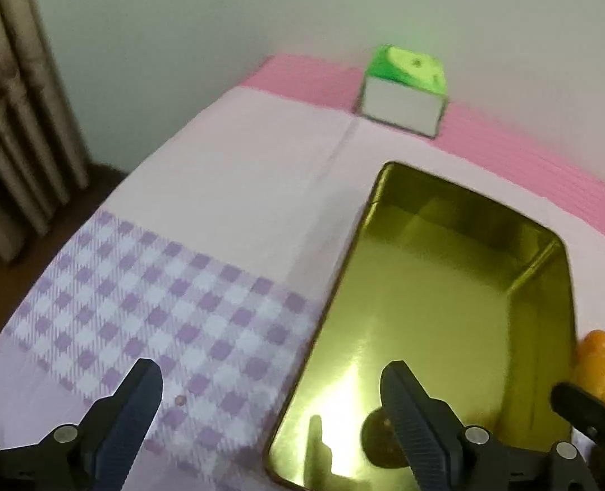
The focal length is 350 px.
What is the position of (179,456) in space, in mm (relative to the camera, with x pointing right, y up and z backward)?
(-68, -119, -159)

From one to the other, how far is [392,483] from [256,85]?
0.439 meters

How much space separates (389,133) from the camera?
0.366 meters

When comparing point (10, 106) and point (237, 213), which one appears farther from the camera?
point (10, 106)

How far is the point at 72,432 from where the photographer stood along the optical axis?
61mm

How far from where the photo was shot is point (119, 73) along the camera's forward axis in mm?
621

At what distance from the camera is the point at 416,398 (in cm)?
8.7

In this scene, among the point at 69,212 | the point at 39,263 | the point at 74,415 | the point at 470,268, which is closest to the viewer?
the point at 74,415

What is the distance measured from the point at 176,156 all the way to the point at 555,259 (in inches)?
14.16

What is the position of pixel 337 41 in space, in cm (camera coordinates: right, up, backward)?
(5.7, 29.9, -44.2)

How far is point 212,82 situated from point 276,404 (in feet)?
1.889

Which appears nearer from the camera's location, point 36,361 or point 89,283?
point 36,361

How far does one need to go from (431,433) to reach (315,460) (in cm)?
12.1

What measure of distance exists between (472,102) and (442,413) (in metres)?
0.476

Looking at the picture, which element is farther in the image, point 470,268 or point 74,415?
point 470,268

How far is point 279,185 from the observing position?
0.295m

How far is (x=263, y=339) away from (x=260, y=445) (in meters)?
0.066

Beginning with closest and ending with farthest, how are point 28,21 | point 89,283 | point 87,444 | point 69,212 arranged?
point 87,444 < point 89,283 < point 28,21 < point 69,212

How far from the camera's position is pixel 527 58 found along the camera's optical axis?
338 millimetres

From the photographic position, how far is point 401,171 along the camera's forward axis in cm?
25.5

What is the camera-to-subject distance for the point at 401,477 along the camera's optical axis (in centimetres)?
16.3

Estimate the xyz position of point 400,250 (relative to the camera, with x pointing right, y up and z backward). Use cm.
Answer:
(7.7, -0.3, -26.2)

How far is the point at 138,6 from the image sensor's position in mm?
477
